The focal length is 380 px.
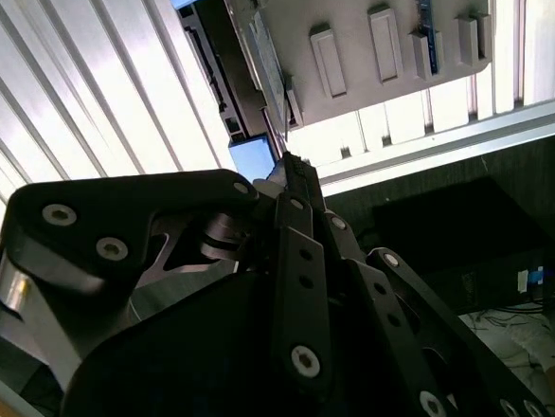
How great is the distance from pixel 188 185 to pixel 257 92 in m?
0.09

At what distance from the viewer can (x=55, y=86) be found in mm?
327

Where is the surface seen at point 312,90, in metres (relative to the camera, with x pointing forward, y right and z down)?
(0.322, 0.030, -0.102)

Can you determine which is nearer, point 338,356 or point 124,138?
point 338,356

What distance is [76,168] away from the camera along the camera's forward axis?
14.63 inches

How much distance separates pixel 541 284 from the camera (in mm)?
1034

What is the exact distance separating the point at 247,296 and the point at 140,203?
0.109ft

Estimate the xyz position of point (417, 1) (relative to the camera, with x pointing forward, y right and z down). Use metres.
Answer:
(0.284, 0.106, -0.158)

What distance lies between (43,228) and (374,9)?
296mm

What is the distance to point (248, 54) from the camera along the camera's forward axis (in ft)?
0.57

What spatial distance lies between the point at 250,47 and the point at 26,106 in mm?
270

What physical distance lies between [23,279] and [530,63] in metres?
0.39

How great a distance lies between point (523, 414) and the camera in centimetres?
8.0

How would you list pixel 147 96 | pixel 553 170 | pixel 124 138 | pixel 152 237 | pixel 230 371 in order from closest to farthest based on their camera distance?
pixel 230 371
pixel 152 237
pixel 147 96
pixel 124 138
pixel 553 170

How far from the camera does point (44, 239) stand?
0.07m

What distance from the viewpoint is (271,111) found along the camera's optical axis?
18.8cm

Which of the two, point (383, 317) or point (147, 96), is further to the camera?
point (147, 96)

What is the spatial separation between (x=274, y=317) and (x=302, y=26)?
0.913 ft

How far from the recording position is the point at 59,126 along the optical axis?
347mm

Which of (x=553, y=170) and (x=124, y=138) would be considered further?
(x=553, y=170)

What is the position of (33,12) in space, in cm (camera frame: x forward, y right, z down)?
(29.5, -19.9, -15.9)

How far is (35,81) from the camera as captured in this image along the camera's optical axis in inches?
12.75

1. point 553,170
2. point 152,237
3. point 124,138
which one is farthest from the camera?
point 553,170
